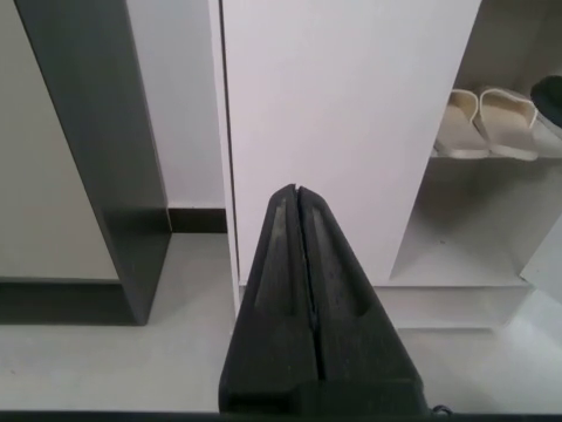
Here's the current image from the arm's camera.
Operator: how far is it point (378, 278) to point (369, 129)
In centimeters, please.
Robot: ~27.1 centimeters
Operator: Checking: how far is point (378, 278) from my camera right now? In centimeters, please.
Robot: ~62.5 centimeters
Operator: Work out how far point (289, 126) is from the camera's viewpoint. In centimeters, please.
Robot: ~44.4 centimeters
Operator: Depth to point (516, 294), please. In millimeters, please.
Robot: ~686 millimeters
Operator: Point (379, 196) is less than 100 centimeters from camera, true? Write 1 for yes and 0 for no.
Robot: 1
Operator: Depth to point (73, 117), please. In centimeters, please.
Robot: ~44.6 centimeters
